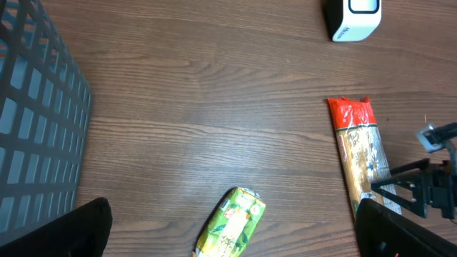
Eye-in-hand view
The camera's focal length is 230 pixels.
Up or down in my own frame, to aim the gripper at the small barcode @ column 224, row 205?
down
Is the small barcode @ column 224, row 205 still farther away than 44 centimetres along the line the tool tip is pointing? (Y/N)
N
